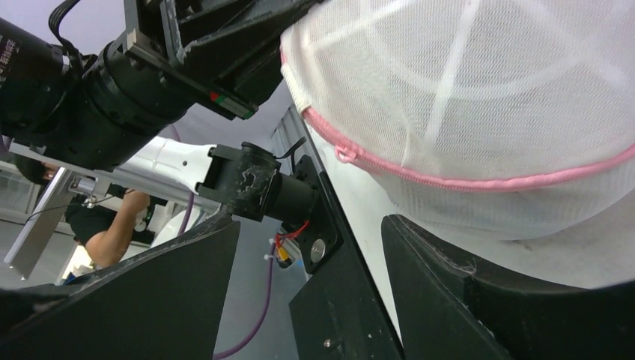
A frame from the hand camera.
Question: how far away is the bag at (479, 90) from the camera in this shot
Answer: 115 mm.

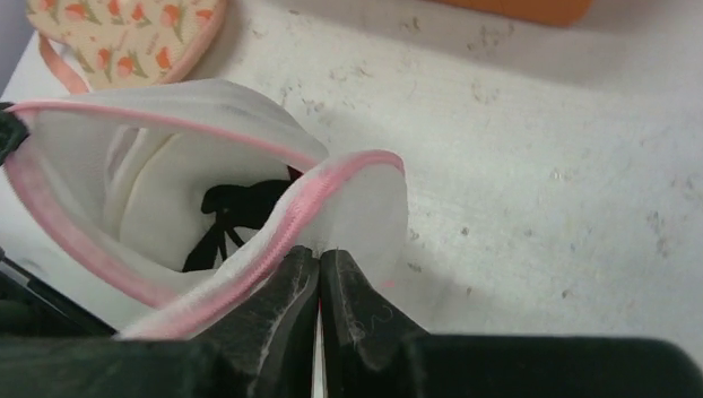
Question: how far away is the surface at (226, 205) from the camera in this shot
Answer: 356 mm.

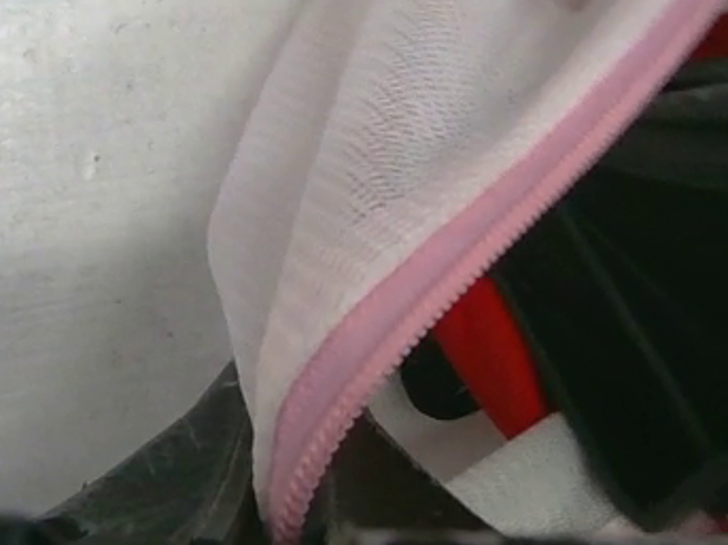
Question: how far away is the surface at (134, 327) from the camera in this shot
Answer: 171 mm.

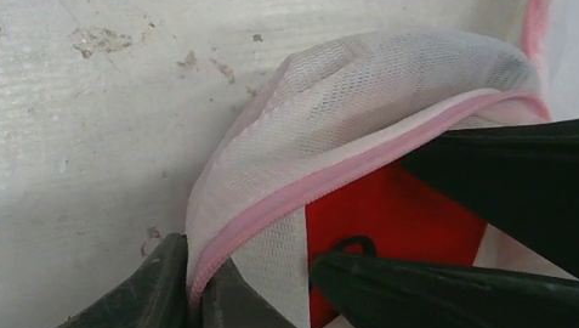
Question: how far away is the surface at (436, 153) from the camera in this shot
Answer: 179 mm.

